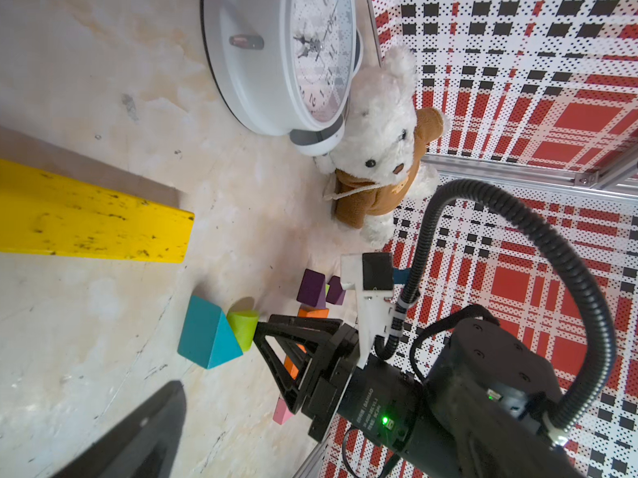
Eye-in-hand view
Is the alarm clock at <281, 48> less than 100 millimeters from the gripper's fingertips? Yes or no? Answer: no
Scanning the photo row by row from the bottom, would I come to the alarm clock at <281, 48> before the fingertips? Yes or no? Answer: No.
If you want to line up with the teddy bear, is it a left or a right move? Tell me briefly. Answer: From what I can see, right.
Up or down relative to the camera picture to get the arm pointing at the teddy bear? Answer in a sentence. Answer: Go up.
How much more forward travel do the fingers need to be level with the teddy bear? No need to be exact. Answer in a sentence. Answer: I'd say 244 millimeters.
